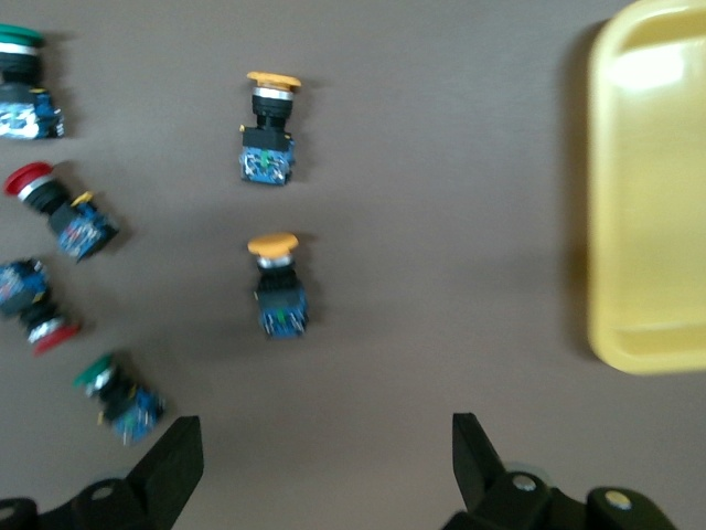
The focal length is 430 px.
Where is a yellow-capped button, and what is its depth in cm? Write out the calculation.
Position in the image: (273, 245)
Edge pixels: (248, 246), (297, 246)
Span in the image = 297 - 248 = 49 px
Actual span ≈ 3.8 cm
Distance = focal length * actual span / span in the image = 430 * 3.8 / 49 = 33.3 cm
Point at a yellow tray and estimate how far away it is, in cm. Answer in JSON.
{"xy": [648, 60], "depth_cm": 29.9}
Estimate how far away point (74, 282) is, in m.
0.372
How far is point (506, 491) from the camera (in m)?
0.101
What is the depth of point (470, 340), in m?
0.362
